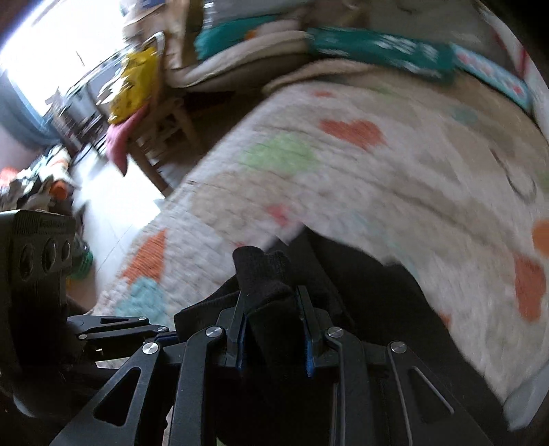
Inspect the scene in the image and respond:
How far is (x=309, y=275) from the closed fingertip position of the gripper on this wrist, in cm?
3.7

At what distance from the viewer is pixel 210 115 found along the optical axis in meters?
1.039

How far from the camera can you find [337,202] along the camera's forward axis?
206 mm

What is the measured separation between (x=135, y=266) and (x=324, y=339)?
9.68 inches

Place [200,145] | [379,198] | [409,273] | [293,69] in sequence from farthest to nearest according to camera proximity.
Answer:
[200,145] → [293,69] → [379,198] → [409,273]

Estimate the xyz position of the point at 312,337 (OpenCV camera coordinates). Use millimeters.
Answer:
(16, 41, 77)

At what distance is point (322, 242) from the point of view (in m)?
0.170

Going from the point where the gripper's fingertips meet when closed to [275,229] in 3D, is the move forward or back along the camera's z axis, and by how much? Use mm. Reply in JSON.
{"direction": "forward", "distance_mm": 75}

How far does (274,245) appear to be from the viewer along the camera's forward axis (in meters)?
0.193

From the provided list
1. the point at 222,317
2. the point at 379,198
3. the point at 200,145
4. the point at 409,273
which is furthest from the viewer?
the point at 200,145

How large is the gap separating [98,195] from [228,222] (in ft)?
4.442

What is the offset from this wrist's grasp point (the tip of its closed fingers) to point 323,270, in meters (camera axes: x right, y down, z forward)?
(0.038, -0.011, 0.023)

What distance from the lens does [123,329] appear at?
0.114m

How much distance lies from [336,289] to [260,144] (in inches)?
8.38

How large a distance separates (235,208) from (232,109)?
1.068 m

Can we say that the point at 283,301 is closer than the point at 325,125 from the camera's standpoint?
Yes

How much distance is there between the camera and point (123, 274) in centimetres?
22.9

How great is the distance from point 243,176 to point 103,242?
95.6 cm

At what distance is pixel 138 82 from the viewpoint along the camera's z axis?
50.5 centimetres

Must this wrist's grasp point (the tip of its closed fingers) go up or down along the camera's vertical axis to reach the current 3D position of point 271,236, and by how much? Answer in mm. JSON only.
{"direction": "up", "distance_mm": 37}

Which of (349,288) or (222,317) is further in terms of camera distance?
(349,288)

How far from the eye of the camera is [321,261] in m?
0.160

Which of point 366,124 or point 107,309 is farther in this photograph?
point 366,124

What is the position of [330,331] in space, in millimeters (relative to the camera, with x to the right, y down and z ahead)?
(24, 39, 79)

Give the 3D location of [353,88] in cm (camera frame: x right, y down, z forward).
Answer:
(15.7, -28.0, 30.7)

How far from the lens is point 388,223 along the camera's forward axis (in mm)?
184

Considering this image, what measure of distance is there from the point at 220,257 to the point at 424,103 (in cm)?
42.9
